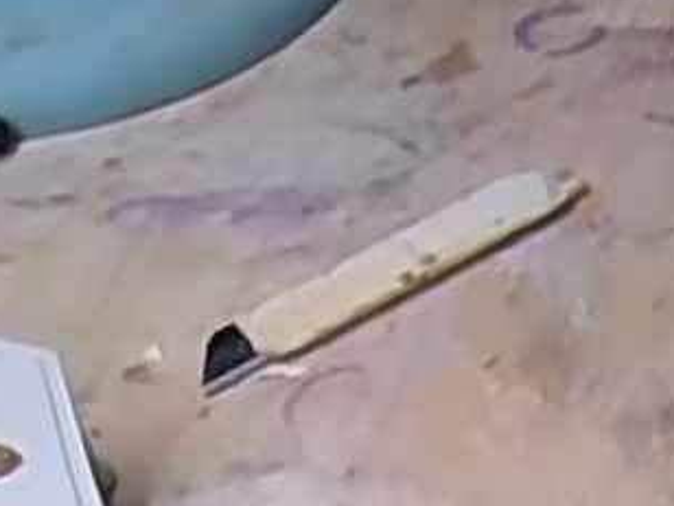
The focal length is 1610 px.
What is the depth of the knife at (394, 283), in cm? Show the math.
Edge pixels: (200, 379), (582, 177)
Real size across the view ≈ 10.3 cm
Size in pixels = √((582 - 200)² + (379 - 177)²) = 432 px
Distance = focal length × real size / size in pixels = 1610 × 10.3 / 432 = 38.4 cm
